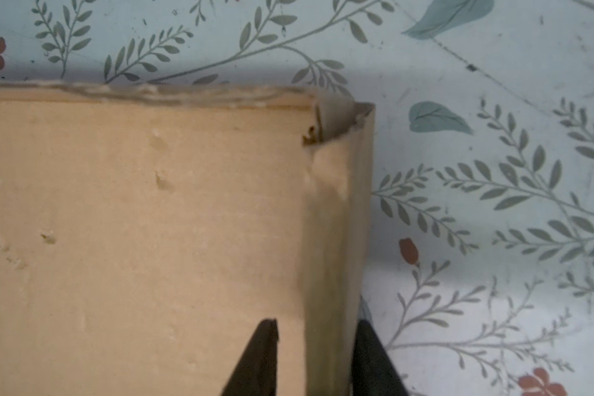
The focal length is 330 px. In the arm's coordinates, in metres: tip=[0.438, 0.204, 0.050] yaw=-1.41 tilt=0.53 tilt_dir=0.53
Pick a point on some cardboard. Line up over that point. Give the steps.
Cardboard: at (94, 228)
Spot straight below the gripper: (330, 286)
Gap right in the image ≈ -0.102 m
Gap up in the image ≈ 0.021 m
Image right, in the arm's axes = (cos(yaw), sin(yaw)) = (cos(-1.41), sin(-1.41)) = (0.160, -0.987)
Image up, in the arm's axes = (-sin(yaw), cos(yaw)) = (0.987, 0.160)
Move = gap right × image right + gap up × image up = -0.102 × (0.160, -0.987) + 0.021 × (0.987, 0.160) = (0.004, 0.104) m
Target = tip + move = (0.438, 0.204) + (0.004, 0.104) = (0.442, 0.308) m
Length of the move = √(0.004² + 0.104²) = 0.104 m
Already lined up (within 0.02 m)? 0.104 ≥ 0.02, so no
